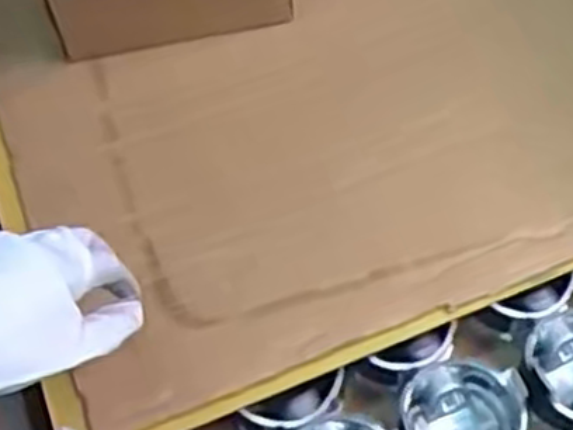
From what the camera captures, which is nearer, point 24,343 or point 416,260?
point 24,343

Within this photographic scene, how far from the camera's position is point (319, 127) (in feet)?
2.498

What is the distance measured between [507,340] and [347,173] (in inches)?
7.12

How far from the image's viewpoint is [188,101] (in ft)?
2.547

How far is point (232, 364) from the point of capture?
2.140ft

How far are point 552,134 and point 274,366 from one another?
0.939 ft

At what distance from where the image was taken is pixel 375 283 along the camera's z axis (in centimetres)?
67.8

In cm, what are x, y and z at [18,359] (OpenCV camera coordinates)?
(-13.4, 7.2, 50.2)

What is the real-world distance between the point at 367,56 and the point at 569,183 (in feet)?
0.642

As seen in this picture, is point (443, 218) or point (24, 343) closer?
point (24, 343)

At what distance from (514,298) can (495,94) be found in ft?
0.560

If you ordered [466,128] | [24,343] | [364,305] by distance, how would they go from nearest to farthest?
[24,343] < [364,305] < [466,128]

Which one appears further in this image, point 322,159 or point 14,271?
point 322,159

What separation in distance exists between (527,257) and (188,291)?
245 mm

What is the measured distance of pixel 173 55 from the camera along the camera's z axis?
0.801 meters

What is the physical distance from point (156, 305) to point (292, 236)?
11.0cm

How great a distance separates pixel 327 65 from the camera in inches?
30.79

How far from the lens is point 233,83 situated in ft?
2.566

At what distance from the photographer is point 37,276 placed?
20.86 inches

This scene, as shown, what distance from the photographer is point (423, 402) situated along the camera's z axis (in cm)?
68.6

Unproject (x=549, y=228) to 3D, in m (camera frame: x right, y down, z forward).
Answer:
(0.197, 0.010, 0.697)

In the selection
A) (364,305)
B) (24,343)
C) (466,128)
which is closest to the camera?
(24,343)

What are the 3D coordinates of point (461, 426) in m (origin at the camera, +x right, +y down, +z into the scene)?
(0.128, 0.154, 0.694)
